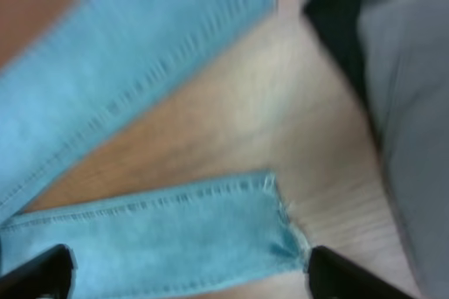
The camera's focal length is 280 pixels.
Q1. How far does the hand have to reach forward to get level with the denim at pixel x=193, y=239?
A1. The denim at pixel x=193, y=239 is 23.3 cm ahead.

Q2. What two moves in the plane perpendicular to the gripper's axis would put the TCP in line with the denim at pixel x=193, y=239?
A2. Move 0.3 cm to the right and 19.2 cm down.

